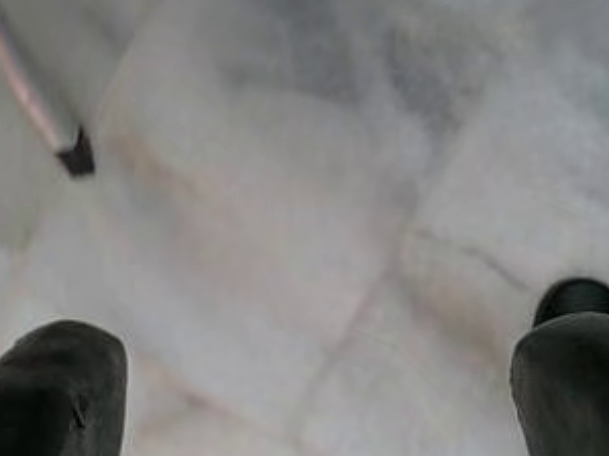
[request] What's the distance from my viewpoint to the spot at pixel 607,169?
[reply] Roughly 64.0 centimeters.
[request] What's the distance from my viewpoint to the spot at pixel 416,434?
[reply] Roughly 65.4 centimeters.
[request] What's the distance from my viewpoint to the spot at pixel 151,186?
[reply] Roughly 68.0 centimeters.
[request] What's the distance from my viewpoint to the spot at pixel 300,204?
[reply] Roughly 66.6 centimeters.
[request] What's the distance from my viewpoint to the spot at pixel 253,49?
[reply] Roughly 67.2 centimeters.
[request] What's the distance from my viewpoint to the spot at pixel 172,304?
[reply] Roughly 67.8 centimeters.
